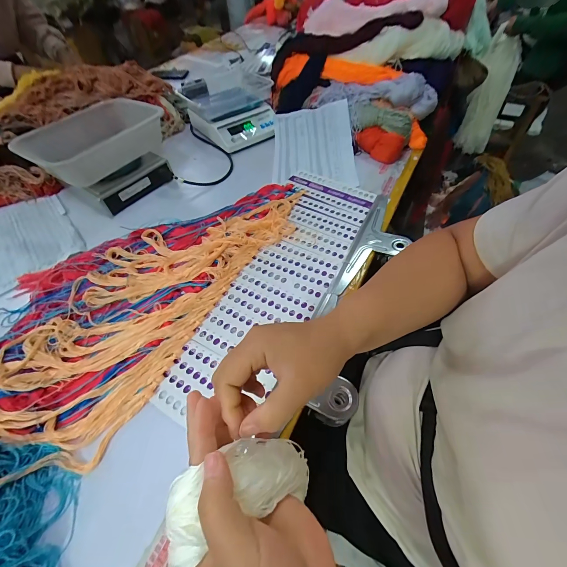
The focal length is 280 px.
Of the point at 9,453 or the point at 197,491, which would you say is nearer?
the point at 197,491

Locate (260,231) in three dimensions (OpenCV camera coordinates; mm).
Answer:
(-47, -107, 564)

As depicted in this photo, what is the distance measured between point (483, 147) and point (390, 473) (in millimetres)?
1752

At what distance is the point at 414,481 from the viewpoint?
0.289 metres

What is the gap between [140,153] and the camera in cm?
67.1

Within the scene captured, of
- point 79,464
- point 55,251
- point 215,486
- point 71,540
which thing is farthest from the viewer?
point 55,251

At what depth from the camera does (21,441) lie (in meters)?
0.356

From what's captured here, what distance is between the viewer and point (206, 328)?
17.79 inches

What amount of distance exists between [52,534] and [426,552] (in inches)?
15.53

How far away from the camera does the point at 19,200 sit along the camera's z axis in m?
0.678

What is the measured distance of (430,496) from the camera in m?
0.276

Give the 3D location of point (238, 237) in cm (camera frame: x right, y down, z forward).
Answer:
(-8.7, -9.0, 53.9)

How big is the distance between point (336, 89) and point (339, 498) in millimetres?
886

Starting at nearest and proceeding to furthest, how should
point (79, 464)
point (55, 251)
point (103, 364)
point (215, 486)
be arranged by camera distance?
point (215, 486) < point (79, 464) < point (103, 364) < point (55, 251)

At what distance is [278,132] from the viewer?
0.781 meters

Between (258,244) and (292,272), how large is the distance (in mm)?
94

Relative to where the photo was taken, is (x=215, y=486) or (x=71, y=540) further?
(x=71, y=540)

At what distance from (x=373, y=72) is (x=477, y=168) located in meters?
0.835

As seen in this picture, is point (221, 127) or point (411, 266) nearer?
point (411, 266)

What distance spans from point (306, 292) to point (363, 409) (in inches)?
7.70

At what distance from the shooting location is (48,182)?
2.255ft

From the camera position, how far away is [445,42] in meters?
0.664

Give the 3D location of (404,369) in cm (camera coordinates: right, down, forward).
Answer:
(14.9, 10.5, 34.7)
